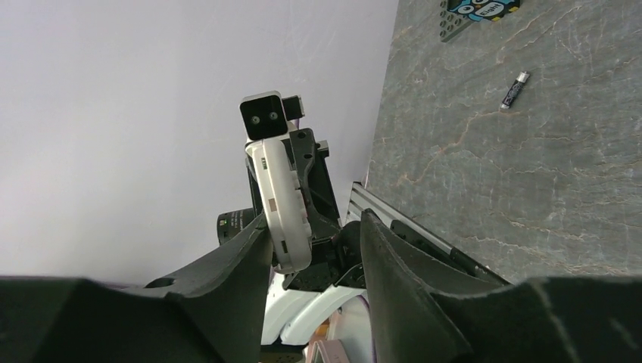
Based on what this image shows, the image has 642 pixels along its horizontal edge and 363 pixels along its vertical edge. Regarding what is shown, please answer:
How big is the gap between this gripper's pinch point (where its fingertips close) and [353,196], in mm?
628

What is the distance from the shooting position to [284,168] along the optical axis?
0.12 m

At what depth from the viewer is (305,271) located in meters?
0.39

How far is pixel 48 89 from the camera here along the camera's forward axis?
0.57 m

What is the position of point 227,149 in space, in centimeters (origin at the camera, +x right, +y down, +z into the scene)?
(-19.1, -6.8, 68.1)

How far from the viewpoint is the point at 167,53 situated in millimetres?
607

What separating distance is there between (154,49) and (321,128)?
0.36m

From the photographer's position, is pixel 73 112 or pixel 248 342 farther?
pixel 73 112

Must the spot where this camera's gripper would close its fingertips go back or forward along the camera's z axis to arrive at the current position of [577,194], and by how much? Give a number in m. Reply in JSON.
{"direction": "forward", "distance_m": 0.147}

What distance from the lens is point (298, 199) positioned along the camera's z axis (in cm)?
12.7

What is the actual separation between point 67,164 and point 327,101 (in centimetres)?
52.1

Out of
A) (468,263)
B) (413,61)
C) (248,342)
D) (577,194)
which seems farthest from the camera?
(413,61)

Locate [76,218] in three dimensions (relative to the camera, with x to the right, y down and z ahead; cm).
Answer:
(-48.0, 7.3, 63.9)

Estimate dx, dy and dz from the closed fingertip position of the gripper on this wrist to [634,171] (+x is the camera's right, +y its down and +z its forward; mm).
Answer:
(251, -26, 108)

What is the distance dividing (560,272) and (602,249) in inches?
1.69

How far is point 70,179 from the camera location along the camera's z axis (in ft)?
2.03

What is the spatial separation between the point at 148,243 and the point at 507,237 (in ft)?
2.17

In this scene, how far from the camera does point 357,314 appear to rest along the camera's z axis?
69.9cm

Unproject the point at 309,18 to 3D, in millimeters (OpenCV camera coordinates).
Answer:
(-20, -330, 657)

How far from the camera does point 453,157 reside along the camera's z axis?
459mm

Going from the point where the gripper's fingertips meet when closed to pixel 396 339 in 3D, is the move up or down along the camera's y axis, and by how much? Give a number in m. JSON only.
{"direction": "down", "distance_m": 0.023}

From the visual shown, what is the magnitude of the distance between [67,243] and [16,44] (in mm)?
369

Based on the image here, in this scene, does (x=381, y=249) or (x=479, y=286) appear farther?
(x=381, y=249)

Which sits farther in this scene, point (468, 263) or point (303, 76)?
point (303, 76)

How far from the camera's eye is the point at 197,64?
0.63 metres

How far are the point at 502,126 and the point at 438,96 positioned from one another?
0.455 ft

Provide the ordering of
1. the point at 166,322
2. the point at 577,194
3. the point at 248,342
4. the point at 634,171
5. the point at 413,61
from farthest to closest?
the point at 413,61 > the point at 577,194 > the point at 634,171 > the point at 248,342 > the point at 166,322
